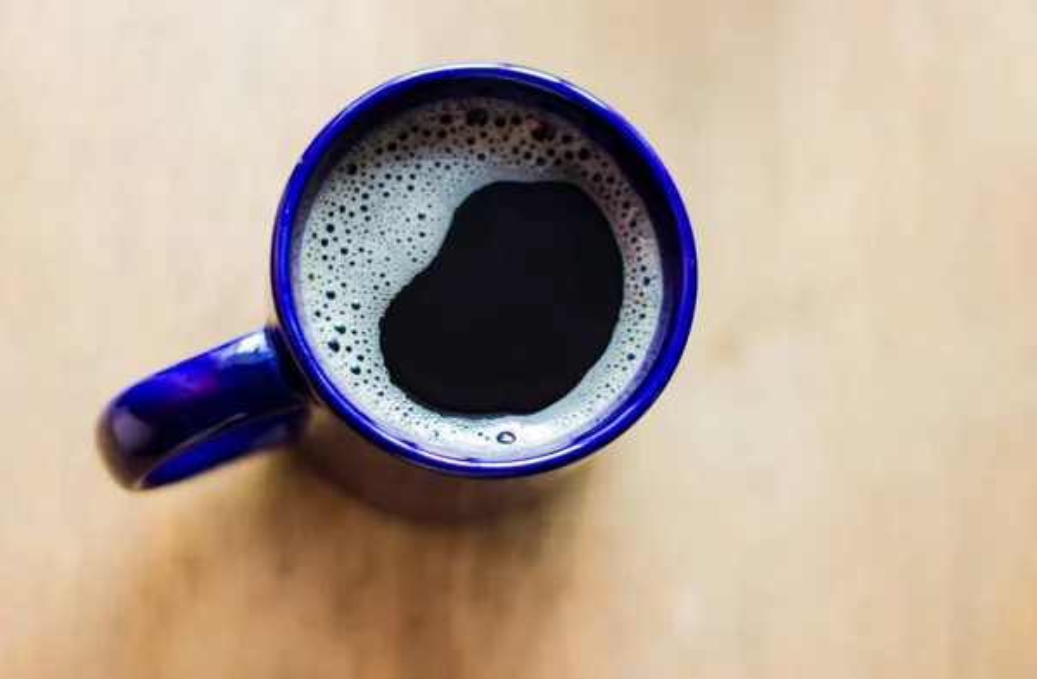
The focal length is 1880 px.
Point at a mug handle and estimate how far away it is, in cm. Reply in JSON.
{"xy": [203, 412], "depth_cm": 36.4}
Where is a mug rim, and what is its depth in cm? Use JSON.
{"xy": [413, 448], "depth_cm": 35.6}
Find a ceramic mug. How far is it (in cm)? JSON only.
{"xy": [289, 365], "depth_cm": 36.3}
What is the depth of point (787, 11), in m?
0.444
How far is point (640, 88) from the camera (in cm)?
43.9
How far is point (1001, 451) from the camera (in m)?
0.438
